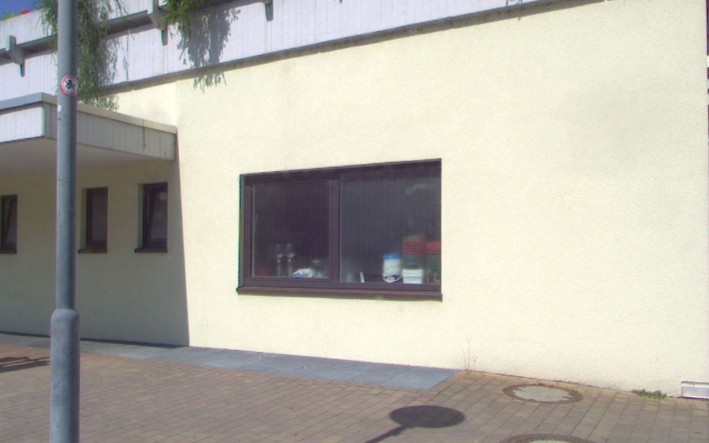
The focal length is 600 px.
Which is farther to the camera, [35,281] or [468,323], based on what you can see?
[35,281]

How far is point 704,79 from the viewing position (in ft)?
18.7

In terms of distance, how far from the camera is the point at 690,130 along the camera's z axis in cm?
572

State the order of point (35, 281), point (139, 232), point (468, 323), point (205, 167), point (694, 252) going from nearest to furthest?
point (694, 252) → point (468, 323) → point (205, 167) → point (139, 232) → point (35, 281)

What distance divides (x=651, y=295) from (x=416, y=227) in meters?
2.61

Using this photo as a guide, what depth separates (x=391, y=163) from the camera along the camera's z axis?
7.21 m

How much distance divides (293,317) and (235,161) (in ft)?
7.40

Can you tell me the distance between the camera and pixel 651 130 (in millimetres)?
5891

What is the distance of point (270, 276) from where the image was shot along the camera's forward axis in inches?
333

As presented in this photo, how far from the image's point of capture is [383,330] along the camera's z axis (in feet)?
23.4

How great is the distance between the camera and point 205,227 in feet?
28.1

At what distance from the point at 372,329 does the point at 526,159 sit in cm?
260

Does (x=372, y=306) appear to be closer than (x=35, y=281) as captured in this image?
Yes

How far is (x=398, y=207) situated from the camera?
7.25 meters

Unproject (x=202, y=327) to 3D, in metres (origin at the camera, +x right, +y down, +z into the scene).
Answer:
(-2.16, 1.44, 8.48)

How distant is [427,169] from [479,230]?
38.2 inches

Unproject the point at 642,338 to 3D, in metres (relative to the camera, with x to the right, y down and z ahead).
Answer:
(2.82, 1.10, 5.82)

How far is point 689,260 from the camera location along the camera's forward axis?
18.6 feet

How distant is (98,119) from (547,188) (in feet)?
18.2

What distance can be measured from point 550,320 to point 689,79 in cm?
262

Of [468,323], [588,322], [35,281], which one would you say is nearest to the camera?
[588,322]

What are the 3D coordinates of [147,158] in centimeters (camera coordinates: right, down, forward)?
(-306, -89, 893)

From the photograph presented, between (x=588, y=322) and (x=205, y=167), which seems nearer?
(x=588, y=322)
